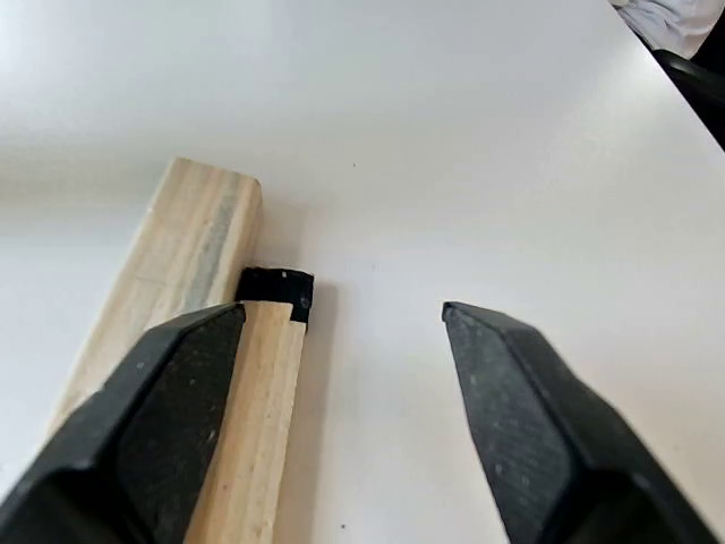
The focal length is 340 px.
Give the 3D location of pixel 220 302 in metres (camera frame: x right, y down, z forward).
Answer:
(-0.042, 0.003, 0.110)

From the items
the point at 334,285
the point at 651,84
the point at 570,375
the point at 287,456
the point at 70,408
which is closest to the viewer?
the point at 570,375

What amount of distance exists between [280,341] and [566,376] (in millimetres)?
83

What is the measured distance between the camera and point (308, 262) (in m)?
0.145

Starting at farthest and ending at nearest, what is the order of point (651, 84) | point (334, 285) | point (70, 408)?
point (651, 84) > point (334, 285) > point (70, 408)

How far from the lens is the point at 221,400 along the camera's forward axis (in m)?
0.090

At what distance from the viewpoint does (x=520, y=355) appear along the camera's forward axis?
0.214 feet

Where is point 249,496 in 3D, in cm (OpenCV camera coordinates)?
(-2.8, 5.6, 9.4)

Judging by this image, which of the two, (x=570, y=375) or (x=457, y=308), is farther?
(x=457, y=308)

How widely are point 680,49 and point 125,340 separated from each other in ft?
3.652

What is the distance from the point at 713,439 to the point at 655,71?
0.303 m

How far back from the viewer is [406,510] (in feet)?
0.344

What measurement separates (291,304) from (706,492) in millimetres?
162

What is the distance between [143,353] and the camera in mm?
66

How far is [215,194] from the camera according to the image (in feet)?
0.423

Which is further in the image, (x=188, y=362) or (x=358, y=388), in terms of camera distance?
(x=358, y=388)

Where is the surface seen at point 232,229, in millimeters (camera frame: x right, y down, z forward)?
(-43, -22, 123)

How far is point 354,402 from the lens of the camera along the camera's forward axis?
0.389ft

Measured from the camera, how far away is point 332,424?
0.114 metres

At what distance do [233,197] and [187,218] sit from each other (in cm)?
1.8

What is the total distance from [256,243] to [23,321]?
0.272ft

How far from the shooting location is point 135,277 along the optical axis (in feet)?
0.355

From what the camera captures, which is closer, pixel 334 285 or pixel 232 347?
pixel 232 347
